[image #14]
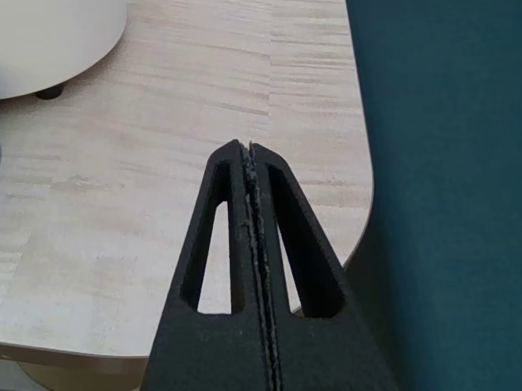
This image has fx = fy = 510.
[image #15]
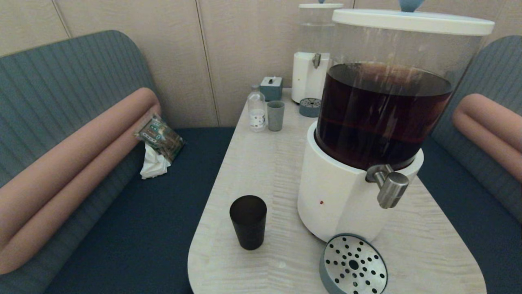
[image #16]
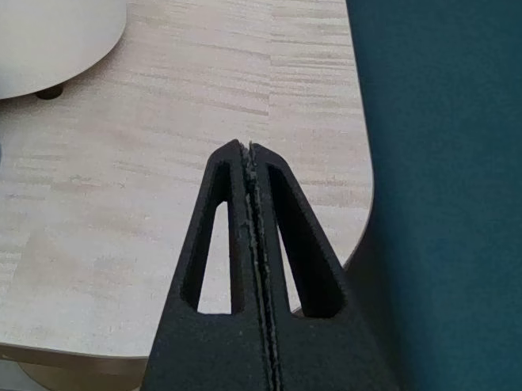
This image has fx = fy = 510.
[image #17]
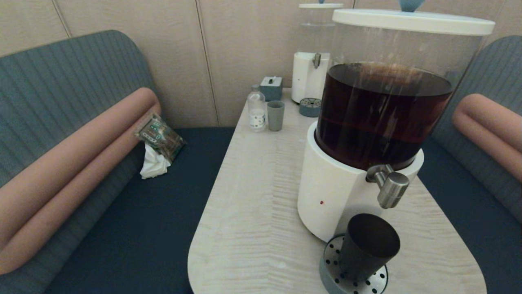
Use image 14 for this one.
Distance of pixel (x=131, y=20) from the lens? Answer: 16.4 inches
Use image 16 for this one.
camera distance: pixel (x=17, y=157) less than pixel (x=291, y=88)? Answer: yep
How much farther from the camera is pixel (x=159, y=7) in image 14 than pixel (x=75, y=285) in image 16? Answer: 7.2 inches
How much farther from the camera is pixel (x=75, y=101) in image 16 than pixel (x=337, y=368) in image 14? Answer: 10.5 inches
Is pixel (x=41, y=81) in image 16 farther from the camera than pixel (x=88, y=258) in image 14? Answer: yep
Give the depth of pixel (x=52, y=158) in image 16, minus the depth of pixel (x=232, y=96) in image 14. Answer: -2.1 inches
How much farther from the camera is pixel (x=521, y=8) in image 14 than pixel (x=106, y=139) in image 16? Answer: 27.9 inches
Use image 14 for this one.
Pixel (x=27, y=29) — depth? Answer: 11.5 inches
